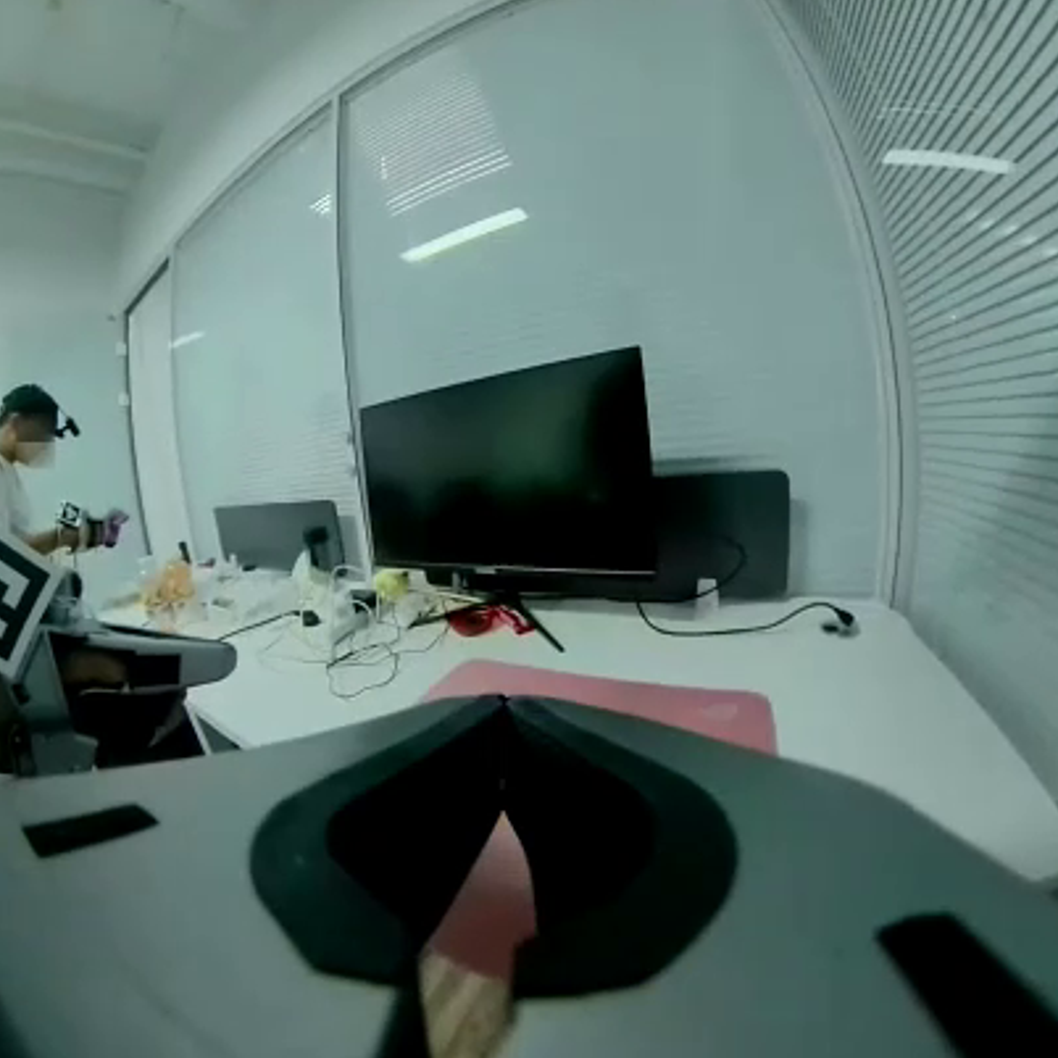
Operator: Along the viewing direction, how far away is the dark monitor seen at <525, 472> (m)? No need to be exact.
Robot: Maybe 0.68 m.
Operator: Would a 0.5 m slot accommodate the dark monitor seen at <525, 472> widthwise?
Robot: yes
